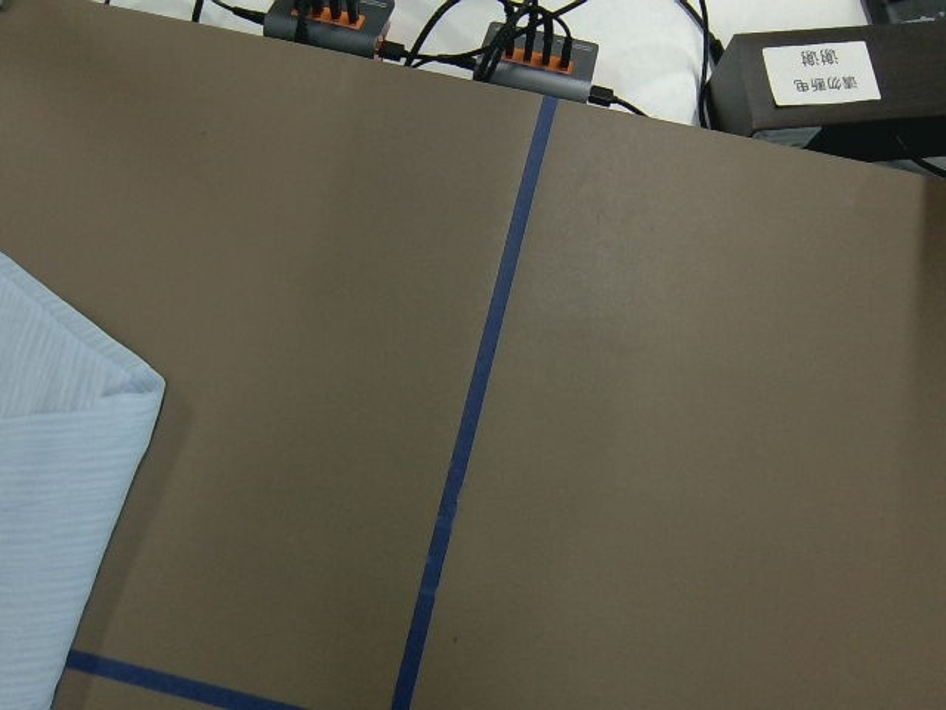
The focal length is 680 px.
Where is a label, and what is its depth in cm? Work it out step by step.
Location: (809, 74)
Opposite edges: (769, 77), (872, 70)
Span in pixels = √((872 - 769)² + (77 - 70)²) = 103 px
Physical span ≈ 7.8 cm
Depth = focal length × physical span / span in pixels = 680 × 7.8 / 103 = 51.5 cm
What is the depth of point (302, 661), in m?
0.374
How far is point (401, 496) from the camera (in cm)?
39.6
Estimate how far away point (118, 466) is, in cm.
38.9
